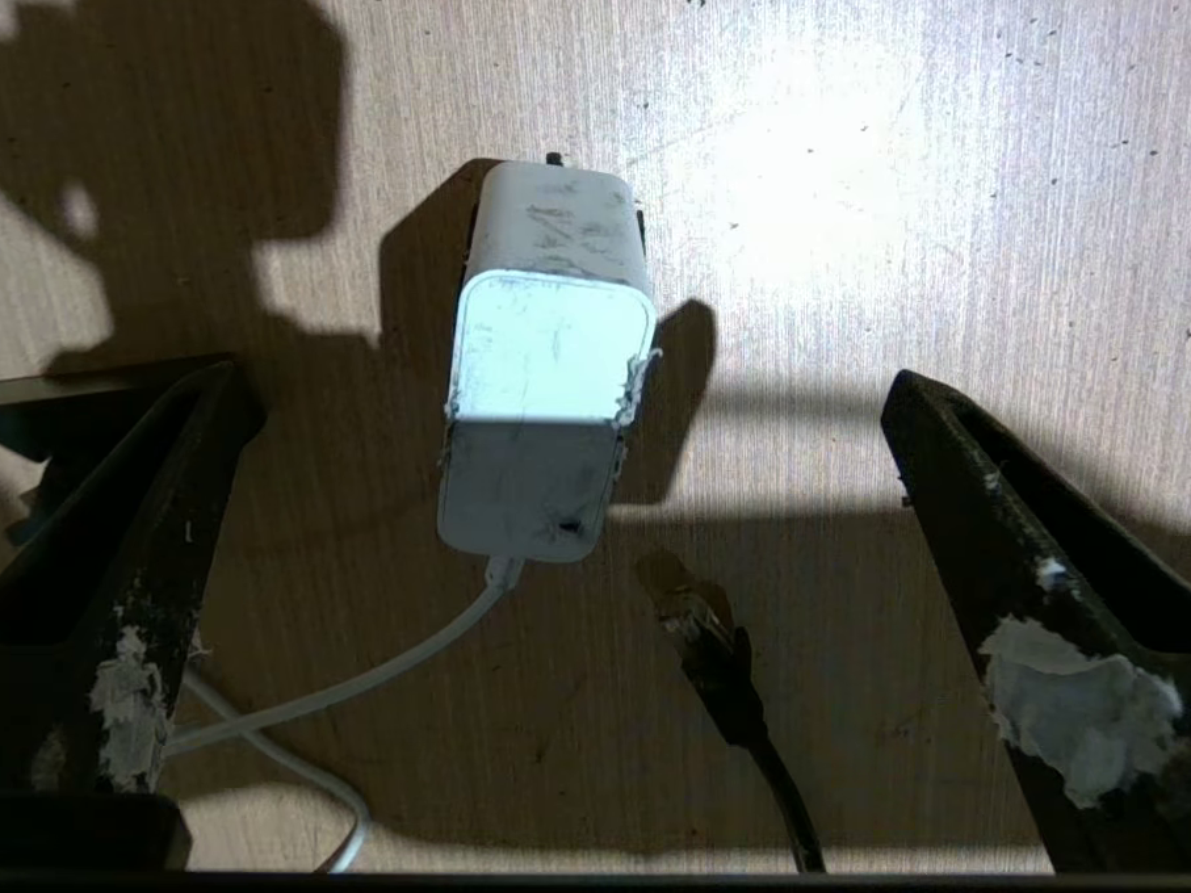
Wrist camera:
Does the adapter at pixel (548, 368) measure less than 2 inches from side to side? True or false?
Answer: True.
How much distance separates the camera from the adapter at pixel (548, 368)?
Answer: It's about 0.133 meters away.
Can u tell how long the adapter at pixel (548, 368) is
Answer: Somewhere around 0.074 meters.
